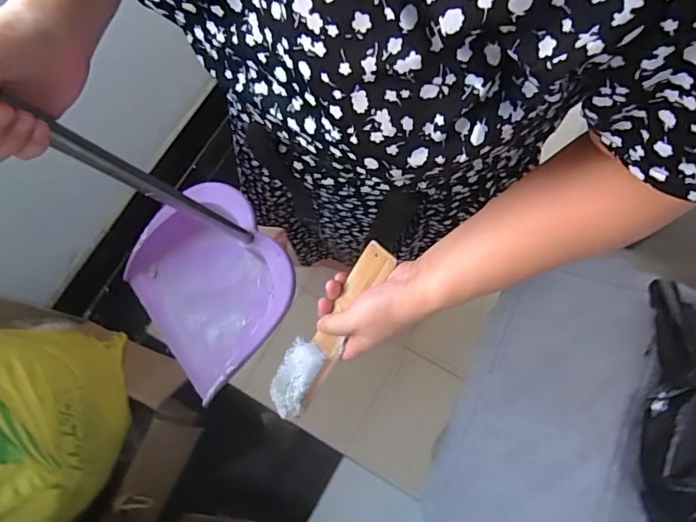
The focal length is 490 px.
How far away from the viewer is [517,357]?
2.994 feet

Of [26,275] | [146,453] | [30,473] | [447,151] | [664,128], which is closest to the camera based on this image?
[664,128]

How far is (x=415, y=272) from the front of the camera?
41.1 cm

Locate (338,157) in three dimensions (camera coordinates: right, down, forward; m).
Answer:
(-0.006, -0.068, 0.322)

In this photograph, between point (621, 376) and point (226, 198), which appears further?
point (621, 376)

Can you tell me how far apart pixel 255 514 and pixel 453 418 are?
1.153 meters

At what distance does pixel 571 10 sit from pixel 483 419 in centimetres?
80.5

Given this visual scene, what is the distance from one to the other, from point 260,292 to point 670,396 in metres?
0.643

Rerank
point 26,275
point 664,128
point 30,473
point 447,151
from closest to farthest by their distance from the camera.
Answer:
point 664,128
point 447,151
point 30,473
point 26,275

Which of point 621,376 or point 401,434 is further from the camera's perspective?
point 401,434

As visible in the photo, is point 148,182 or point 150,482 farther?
point 150,482

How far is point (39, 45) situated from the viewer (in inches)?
12.56

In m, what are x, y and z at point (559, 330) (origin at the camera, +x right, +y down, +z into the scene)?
(0.396, 0.130, 0.905)

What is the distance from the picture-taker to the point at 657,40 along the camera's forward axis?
18.5 centimetres

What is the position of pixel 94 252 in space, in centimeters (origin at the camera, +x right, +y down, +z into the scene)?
(-63.3, -2.2, 122.6)

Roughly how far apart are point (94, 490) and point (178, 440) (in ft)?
0.589

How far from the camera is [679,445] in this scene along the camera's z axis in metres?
0.693

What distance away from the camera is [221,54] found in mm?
354

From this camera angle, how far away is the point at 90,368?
3.136 feet

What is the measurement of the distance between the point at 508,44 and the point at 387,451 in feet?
3.534

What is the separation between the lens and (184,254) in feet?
2.636

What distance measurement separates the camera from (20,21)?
310 mm

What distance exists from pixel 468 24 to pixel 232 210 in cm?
52.5
